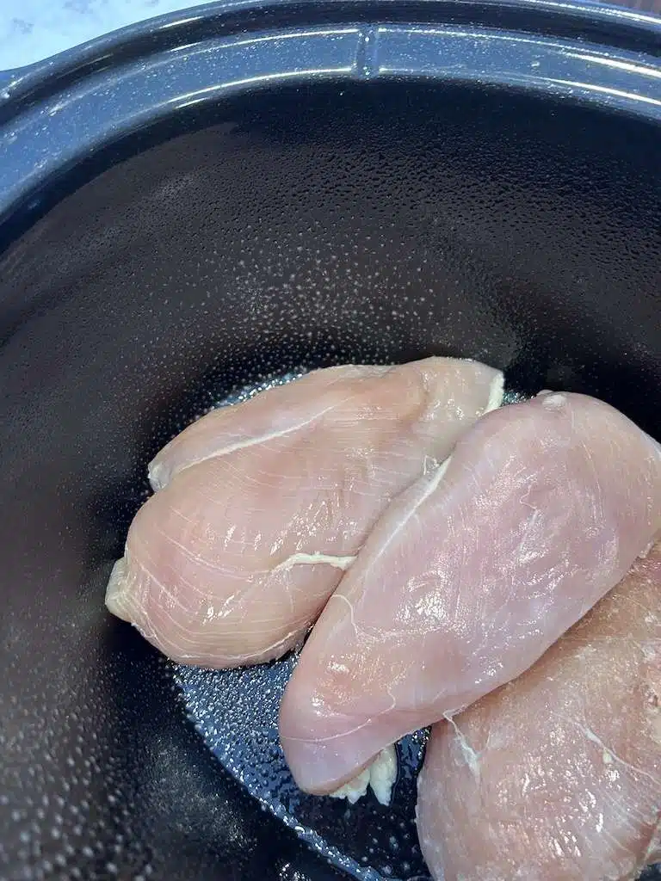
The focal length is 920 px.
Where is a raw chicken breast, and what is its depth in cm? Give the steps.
Location: (282, 502)
Edge pixels: (134, 622), (469, 361)
Size in the image = √((469 - 134)² + (622 - 361)²) = 425 px
True size ≈ 16.5 cm
Distance = focal length · true size / size in the image = 920 · 16.5 / 425 = 35.7 cm
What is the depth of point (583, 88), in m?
0.333
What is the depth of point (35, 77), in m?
0.332
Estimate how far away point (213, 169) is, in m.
0.363
